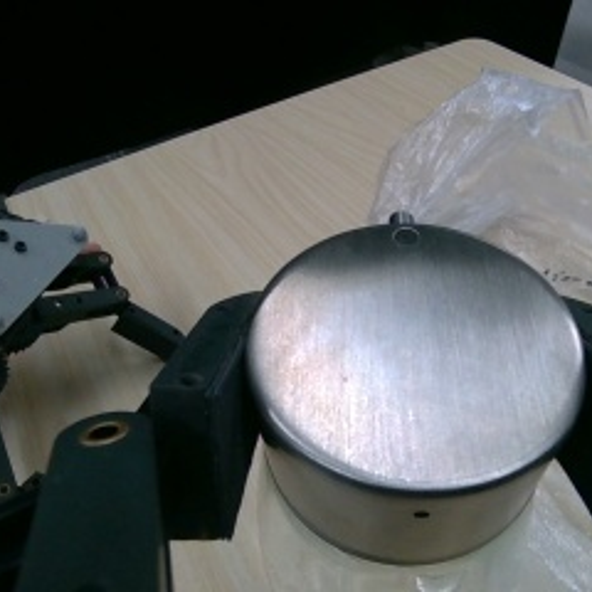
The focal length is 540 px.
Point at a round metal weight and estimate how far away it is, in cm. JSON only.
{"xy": [415, 358], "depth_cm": 7.4}
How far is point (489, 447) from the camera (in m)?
0.07
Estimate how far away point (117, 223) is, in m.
0.41
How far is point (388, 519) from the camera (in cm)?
6.8
